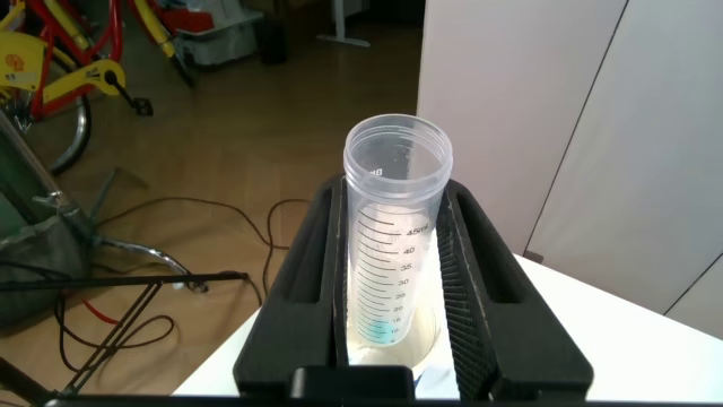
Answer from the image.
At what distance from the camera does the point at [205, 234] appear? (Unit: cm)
Roughly 145.2 cm.

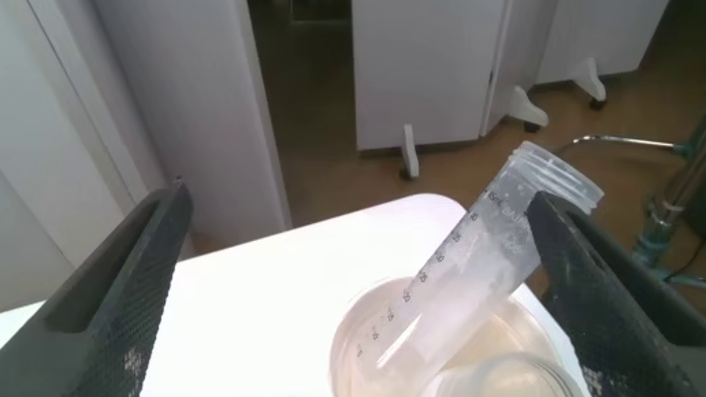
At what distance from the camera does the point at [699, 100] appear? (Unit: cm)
Roughly 158.9 cm.

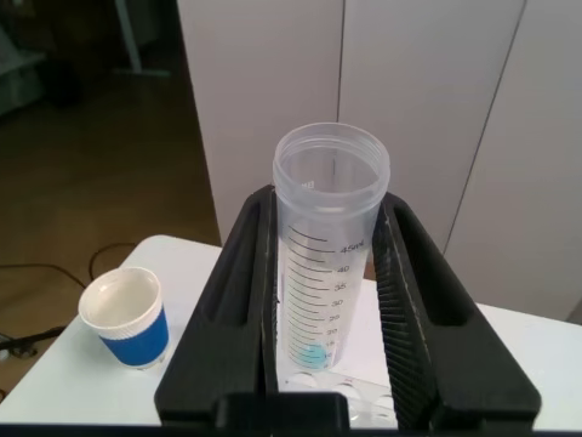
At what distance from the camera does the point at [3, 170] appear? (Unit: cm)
Roughly 215.9 cm.

